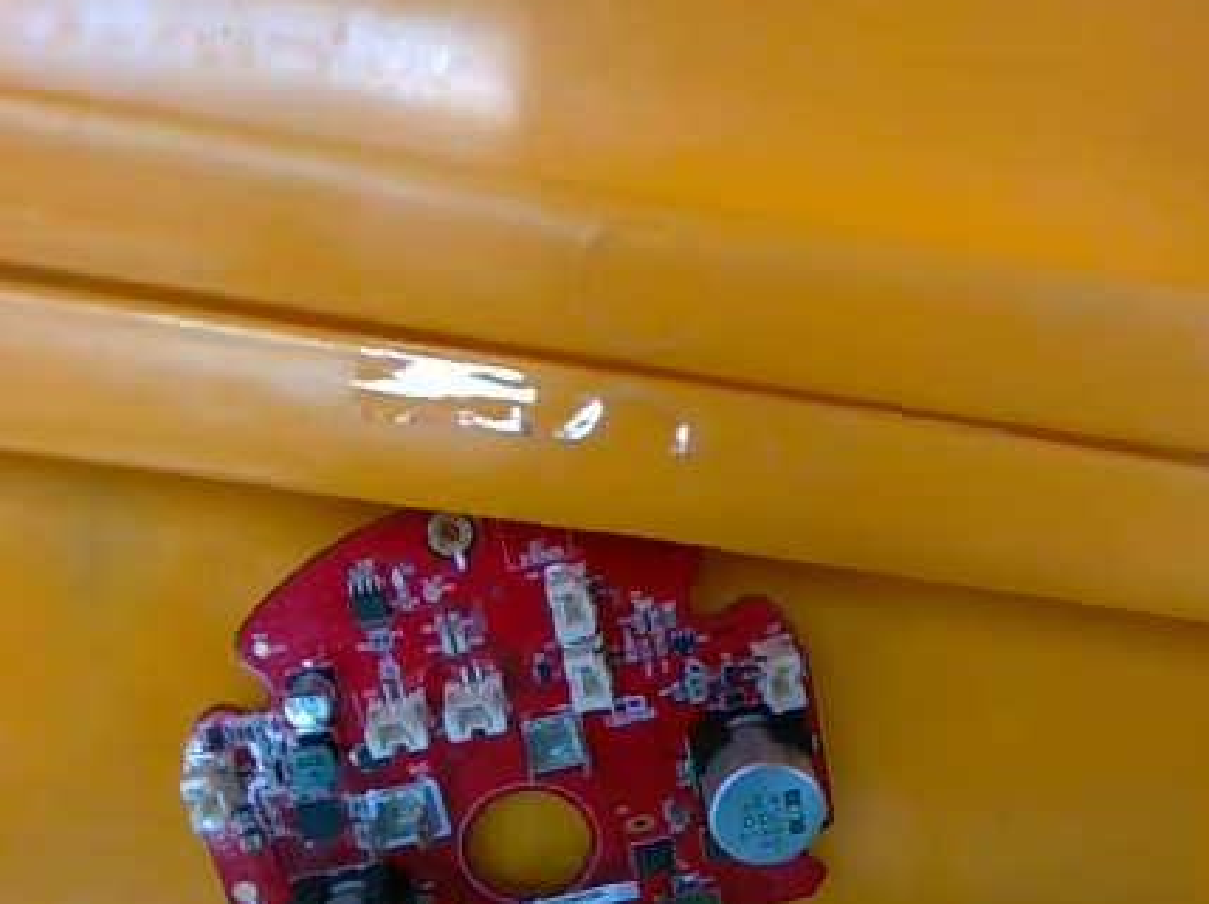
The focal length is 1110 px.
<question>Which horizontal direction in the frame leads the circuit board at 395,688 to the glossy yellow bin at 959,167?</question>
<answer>Right</answer>
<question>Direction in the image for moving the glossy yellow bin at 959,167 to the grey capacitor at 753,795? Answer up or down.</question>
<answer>Down</answer>
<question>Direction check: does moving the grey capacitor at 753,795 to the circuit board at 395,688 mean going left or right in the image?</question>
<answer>Left</answer>
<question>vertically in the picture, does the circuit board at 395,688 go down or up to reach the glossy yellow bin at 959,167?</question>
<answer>Up</answer>
